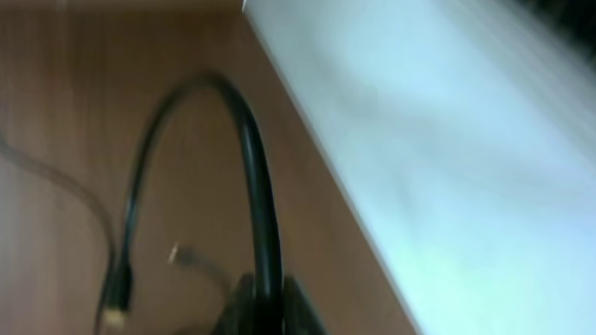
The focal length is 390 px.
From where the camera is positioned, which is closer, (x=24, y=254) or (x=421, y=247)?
(x=24, y=254)

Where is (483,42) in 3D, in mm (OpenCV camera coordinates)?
(208, -141, 441)

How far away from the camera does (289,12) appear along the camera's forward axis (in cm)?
81.2

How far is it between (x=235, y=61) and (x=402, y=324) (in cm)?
60.2

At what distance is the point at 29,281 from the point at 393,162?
530 millimetres

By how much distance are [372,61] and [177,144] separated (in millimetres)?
355

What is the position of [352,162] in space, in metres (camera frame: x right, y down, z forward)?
(0.096, -0.009, 0.703)

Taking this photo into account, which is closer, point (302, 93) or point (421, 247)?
point (421, 247)

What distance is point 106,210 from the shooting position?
0.558 meters

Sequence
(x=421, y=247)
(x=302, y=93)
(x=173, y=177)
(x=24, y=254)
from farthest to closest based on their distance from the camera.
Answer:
1. (x=302, y=93)
2. (x=173, y=177)
3. (x=421, y=247)
4. (x=24, y=254)

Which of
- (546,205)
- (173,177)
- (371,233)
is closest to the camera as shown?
(546,205)

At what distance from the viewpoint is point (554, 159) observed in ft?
1.307

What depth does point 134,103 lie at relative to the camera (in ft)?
2.252

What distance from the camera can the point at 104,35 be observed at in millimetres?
762

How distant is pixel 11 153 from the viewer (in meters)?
0.560

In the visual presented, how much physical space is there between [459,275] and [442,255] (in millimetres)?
33

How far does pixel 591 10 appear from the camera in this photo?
40.9cm

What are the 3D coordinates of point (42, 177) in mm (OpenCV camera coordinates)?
(-384, 15, 555)

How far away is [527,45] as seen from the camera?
402 millimetres

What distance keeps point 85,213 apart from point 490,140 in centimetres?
54.6

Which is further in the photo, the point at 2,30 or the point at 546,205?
the point at 2,30

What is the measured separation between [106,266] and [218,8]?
0.677 meters

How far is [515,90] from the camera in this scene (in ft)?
1.376
